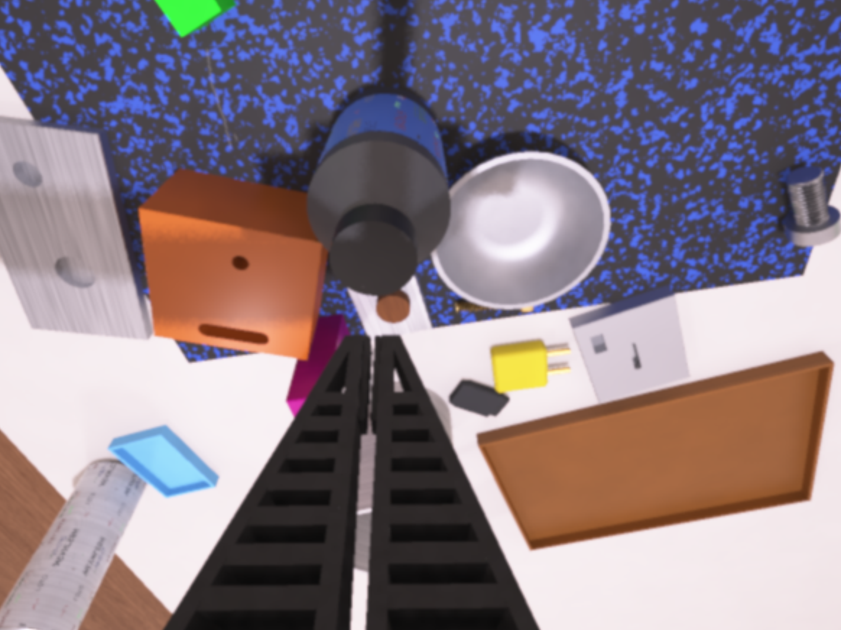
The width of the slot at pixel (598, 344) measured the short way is 9mm.
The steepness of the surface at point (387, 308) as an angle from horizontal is 0 deg.
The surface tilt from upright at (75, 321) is 90 deg.
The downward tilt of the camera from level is 51 deg.
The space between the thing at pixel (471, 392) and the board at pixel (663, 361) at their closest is 61mm.
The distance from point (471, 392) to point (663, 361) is 137mm.
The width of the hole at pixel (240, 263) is 9mm.
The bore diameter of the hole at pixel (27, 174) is 15mm.
